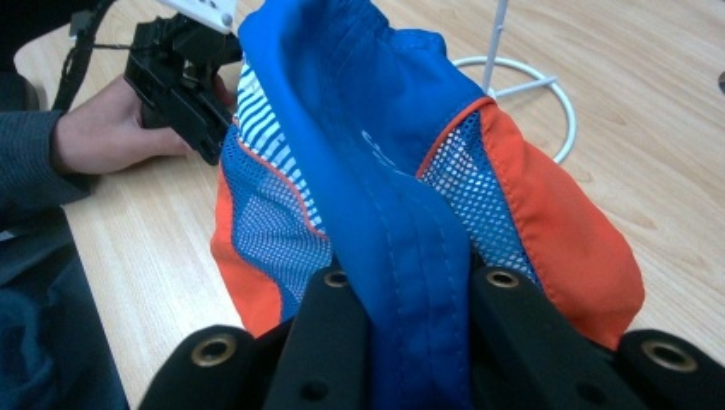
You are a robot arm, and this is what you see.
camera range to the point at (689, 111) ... 297 millimetres.
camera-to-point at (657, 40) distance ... 335 millimetres.
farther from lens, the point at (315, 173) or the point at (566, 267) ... The point at (566, 267).
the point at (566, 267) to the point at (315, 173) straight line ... 75 millimetres.
